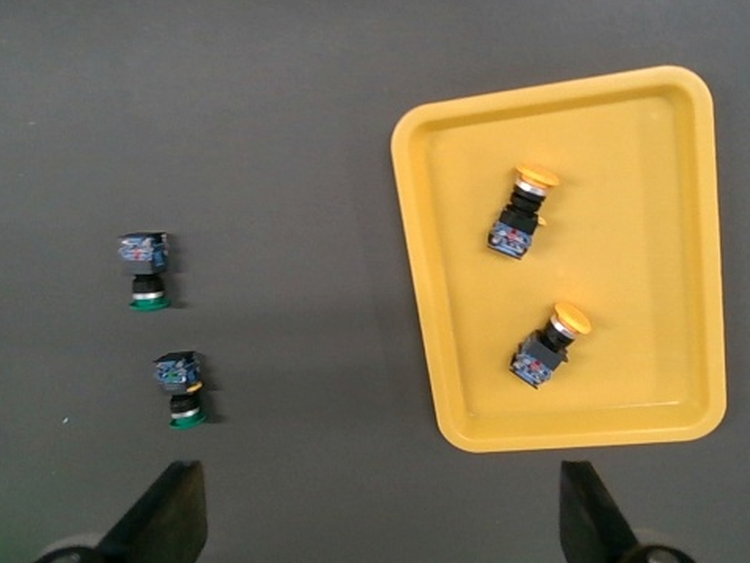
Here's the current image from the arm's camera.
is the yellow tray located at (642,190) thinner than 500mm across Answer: Yes.
